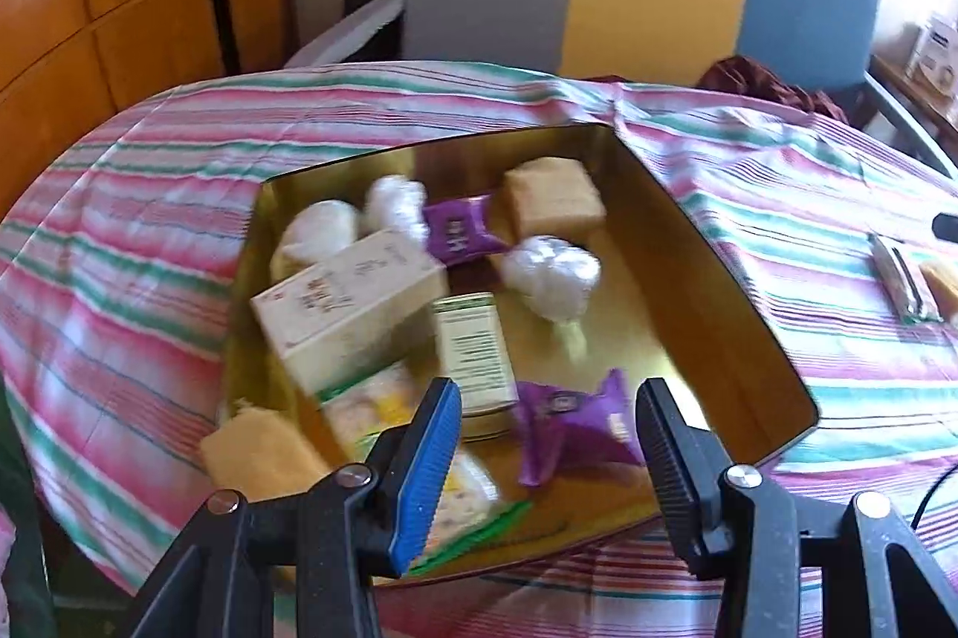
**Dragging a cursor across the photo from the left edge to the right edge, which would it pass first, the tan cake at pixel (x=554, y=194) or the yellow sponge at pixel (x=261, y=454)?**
the yellow sponge

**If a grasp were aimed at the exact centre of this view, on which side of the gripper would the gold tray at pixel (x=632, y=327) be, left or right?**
right

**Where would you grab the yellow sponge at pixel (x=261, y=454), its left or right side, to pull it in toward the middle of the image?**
right

